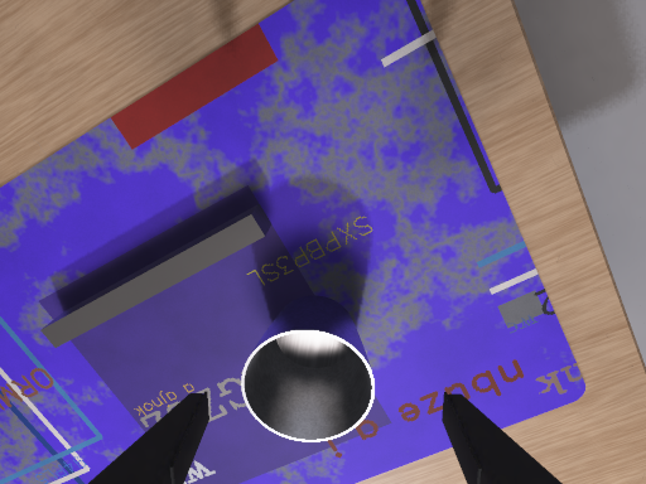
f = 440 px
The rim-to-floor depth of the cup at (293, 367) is 1.8 in.
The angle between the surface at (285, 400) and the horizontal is 81°.
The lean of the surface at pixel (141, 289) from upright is 90°.
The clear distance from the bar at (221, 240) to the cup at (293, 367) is 1.5 in.
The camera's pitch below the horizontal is 71°.
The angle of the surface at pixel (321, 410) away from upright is 9°.
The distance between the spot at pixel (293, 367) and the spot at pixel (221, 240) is 3.3 in.
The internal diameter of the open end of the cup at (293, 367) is 2.2 in.
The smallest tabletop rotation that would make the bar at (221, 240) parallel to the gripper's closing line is 29°.
